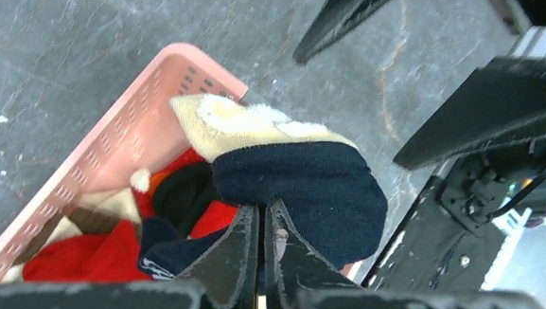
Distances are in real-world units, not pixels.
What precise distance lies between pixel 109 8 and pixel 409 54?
320 mm

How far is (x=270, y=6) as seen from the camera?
1.369 feet

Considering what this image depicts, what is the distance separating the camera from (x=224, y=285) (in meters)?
0.07

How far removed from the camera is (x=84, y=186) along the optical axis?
31.8 centimetres

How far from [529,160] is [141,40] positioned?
15.42 inches

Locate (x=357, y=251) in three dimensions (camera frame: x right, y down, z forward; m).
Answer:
(0.034, 0.040, 0.168)

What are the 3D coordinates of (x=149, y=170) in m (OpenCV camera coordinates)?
(-0.105, 0.013, 0.345)

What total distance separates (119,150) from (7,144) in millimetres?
84

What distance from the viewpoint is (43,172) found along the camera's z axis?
12.67 inches

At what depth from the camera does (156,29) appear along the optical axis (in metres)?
0.37

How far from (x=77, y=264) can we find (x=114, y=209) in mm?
51

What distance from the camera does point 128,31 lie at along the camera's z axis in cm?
36.4

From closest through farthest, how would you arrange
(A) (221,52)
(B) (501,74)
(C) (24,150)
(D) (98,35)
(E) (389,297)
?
(E) (389,297), (B) (501,74), (C) (24,150), (D) (98,35), (A) (221,52)

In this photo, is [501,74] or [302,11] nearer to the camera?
[501,74]

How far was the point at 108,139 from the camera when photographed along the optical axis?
297 millimetres

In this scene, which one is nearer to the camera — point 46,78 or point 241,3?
point 46,78

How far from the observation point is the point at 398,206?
42.8 centimetres

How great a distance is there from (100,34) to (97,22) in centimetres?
1.2

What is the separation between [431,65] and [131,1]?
1.089ft

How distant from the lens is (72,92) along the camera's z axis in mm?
339

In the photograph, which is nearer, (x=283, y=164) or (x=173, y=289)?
(x=173, y=289)

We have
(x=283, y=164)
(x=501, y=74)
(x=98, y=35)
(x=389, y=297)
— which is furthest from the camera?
(x=98, y=35)

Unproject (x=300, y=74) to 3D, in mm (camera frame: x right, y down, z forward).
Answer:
(28, -81, 416)
